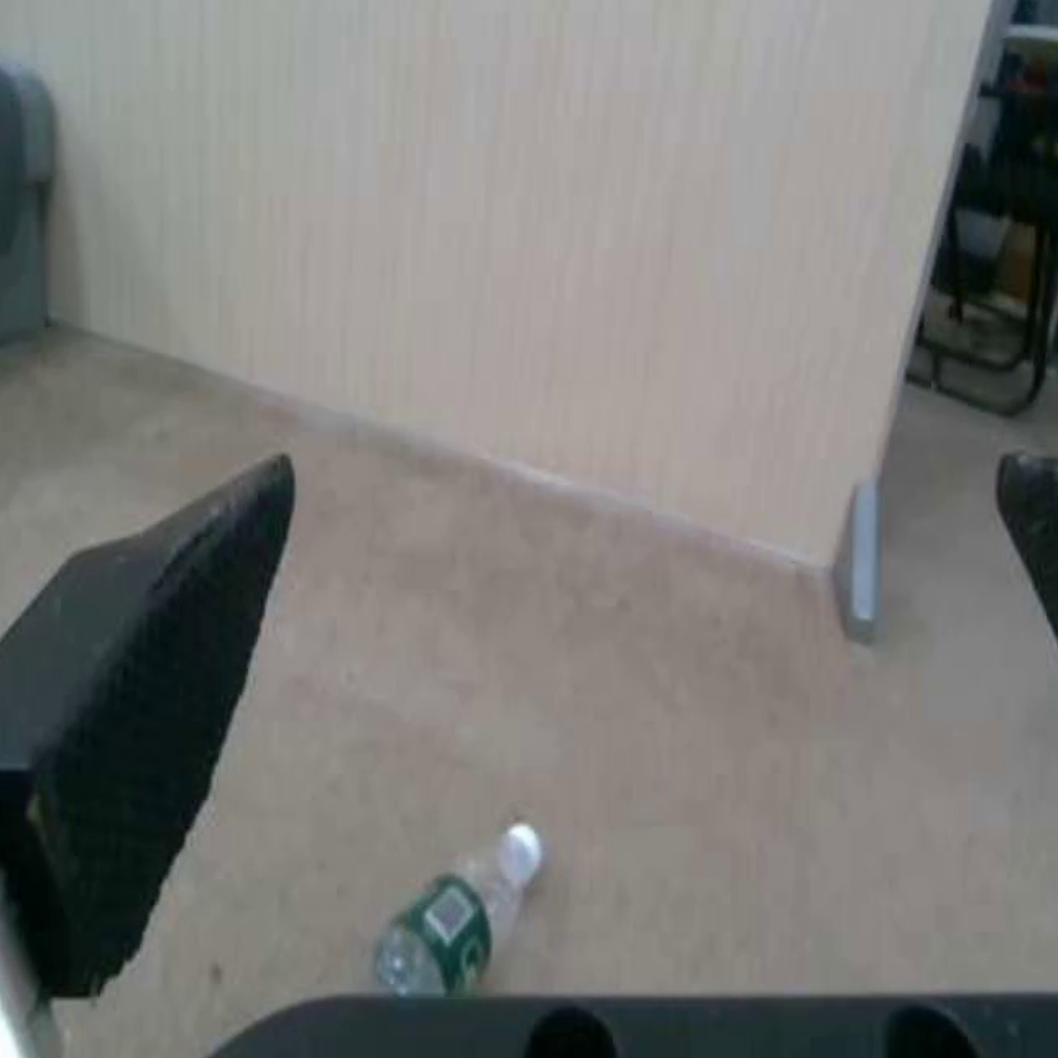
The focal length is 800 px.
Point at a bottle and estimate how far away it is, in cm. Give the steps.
Position in the image: (455, 915)
Edges: (425, 889), (505, 941)
Size in the image = √((505 - 425)² + (941 - 889)²) = 95 px
Actual size ≈ 6.7 cm
Distance from the camera = focal length × actual size / size in the image = 800 × 6.7 / 95 = 56.4 cm
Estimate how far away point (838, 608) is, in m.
1.061
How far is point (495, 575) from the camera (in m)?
0.955
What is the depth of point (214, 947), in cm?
53.7
